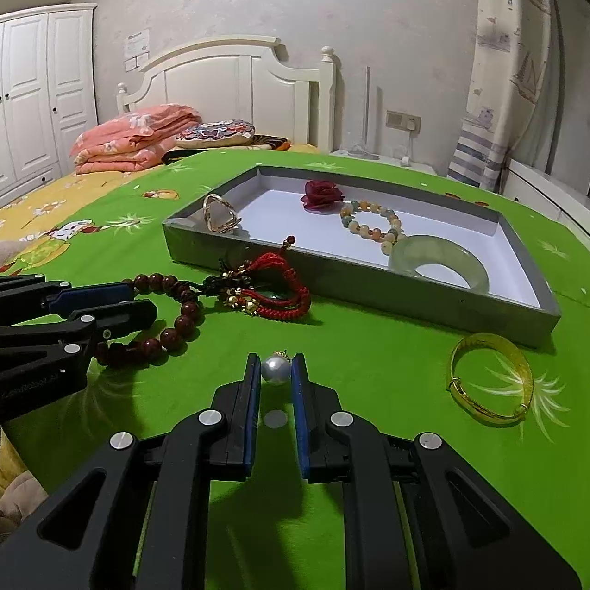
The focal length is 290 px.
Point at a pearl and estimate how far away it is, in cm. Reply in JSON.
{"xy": [277, 367], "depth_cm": 12.1}
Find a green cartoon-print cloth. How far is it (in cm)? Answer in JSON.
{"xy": [274, 528], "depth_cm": 8.1}
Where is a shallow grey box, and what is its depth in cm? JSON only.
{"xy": [338, 266], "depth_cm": 16.0}
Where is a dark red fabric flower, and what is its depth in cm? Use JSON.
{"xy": [323, 193], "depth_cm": 27.3}
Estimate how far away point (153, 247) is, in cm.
23.7
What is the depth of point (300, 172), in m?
0.30
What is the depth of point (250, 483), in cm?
9.6
